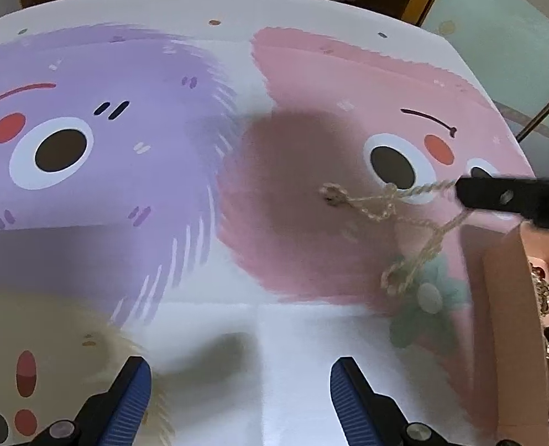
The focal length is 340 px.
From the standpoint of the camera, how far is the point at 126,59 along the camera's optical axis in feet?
0.844

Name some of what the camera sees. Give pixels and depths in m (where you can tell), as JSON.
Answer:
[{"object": "pink jewelry tray", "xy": [510, 290], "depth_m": 0.195}, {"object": "cartoon monster cloth", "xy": [73, 150], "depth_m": 0.202}, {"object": "pearl necklace", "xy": [391, 204]}]

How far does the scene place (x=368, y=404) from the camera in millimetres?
84

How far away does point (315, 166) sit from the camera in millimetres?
233

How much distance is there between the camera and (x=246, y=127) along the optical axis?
0.780 ft

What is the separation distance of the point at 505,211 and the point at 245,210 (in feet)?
0.474

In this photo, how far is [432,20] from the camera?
0.720 meters

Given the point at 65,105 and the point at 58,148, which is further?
the point at 65,105

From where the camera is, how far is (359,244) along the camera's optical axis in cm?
21.0

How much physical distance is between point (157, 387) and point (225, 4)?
387mm

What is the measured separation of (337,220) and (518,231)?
0.134 metres

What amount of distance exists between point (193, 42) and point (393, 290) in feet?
0.890

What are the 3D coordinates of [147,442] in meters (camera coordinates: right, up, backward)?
(-0.060, -0.105, -0.131)

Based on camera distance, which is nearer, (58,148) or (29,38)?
(58,148)

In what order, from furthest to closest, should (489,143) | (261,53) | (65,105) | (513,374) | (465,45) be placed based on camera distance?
(465,45), (489,143), (261,53), (65,105), (513,374)

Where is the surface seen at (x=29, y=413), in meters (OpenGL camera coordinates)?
(-0.126, -0.094, -0.120)

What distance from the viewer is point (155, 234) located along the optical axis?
0.185 meters

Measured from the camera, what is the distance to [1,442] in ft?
0.351
